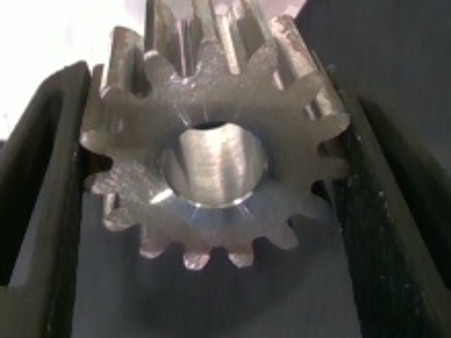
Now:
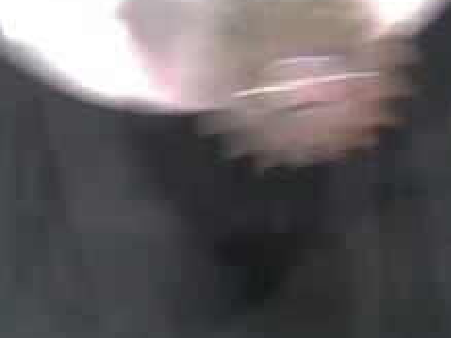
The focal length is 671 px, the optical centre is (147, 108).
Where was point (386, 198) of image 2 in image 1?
hidden
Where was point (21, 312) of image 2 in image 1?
out of view
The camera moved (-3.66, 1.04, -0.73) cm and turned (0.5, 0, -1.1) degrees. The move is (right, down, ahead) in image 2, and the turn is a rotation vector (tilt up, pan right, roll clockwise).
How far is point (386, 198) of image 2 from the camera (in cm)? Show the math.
Match in image 1: hidden, so can't triangulate
Estimated depth ≈ 19.9 cm
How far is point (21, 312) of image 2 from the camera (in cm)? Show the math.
Match in image 1: out of view, so can't triangulate
Estimated depth ≈ 21.3 cm
